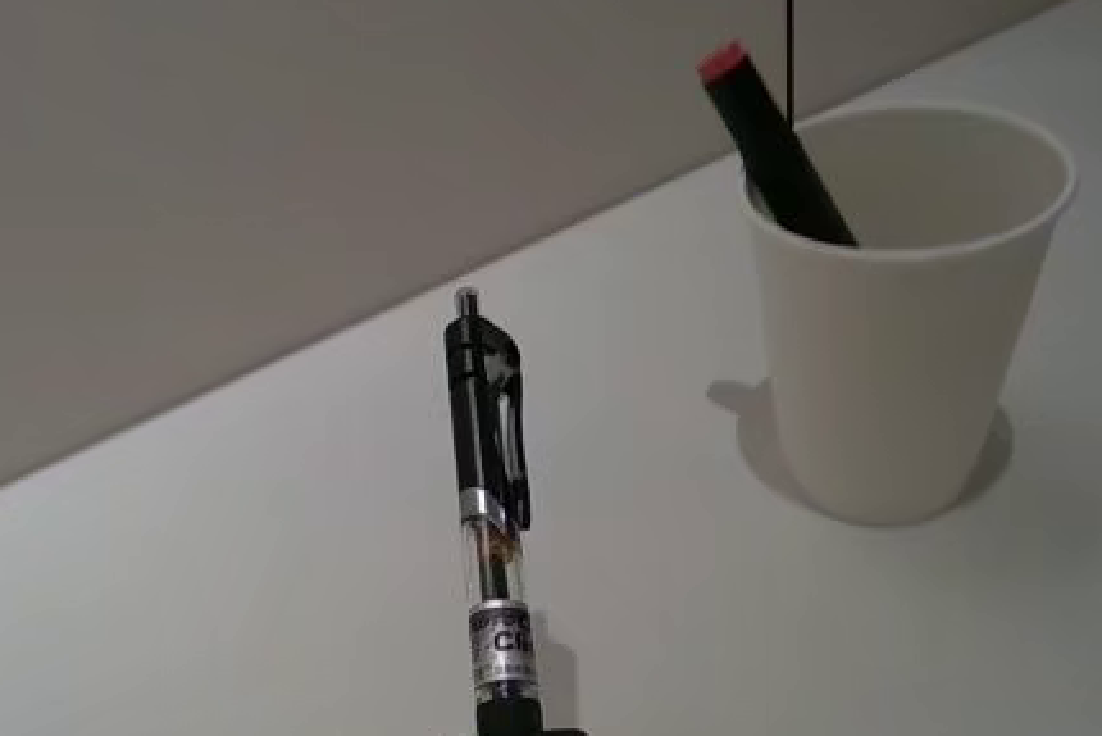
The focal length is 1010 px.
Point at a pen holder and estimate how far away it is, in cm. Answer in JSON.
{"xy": [898, 311], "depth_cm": 27.1}
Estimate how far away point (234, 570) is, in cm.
32.5
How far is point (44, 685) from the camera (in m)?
0.30
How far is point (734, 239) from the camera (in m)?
0.41
